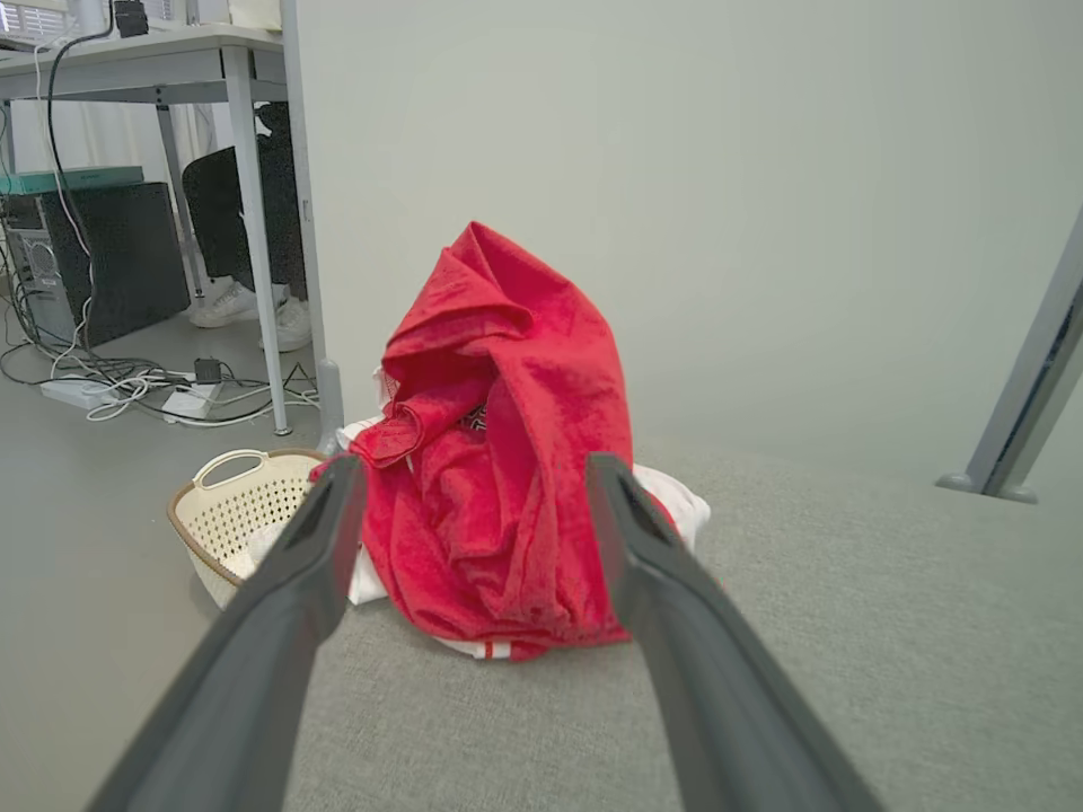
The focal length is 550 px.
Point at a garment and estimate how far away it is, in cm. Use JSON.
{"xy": [499, 451], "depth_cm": 24.8}
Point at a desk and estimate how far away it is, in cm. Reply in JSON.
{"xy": [140, 68], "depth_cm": 114.1}
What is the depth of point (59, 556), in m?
0.835
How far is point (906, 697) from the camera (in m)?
0.243
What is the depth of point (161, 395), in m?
1.390
